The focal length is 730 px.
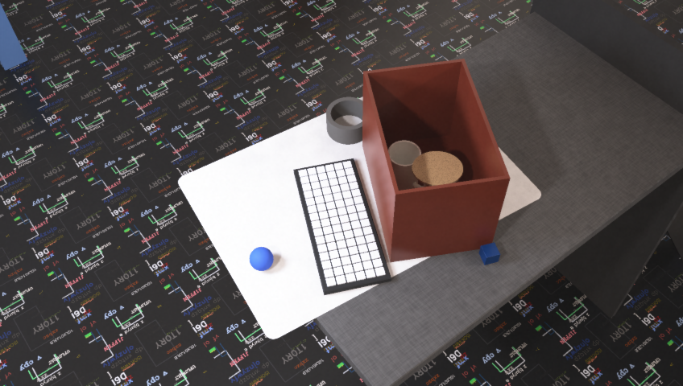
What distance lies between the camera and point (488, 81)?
169.3 centimetres

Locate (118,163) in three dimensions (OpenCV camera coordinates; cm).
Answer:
(-80.6, -10.6, 264.5)

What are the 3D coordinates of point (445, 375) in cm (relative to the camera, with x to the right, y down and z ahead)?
(30.6, 53.8, 214.5)

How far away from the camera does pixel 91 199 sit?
2549mm

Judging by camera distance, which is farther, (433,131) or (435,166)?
(433,131)

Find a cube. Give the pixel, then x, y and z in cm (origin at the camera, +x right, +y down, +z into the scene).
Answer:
(489, 253), at (27.9, 11.5, 138.1)

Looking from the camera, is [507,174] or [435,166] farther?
[435,166]

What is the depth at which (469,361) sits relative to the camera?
2.17 meters

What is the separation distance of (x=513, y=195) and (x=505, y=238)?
11.0 centimetres

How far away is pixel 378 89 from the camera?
144.2cm

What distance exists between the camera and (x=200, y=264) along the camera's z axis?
2.38m

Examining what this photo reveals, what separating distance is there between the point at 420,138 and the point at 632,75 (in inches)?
20.91

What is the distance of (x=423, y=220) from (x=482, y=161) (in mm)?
174

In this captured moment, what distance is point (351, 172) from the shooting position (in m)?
1.52

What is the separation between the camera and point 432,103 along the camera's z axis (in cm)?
150.1

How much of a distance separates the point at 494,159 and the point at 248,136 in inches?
61.27

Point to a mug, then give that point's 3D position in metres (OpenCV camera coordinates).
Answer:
(404, 157), at (0.130, -0.074, 1.502)

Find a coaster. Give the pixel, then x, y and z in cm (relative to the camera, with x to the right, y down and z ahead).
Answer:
[437,168], at (18.5, -4.7, 140.7)

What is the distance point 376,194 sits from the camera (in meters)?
1.46

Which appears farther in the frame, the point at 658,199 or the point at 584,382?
the point at 584,382
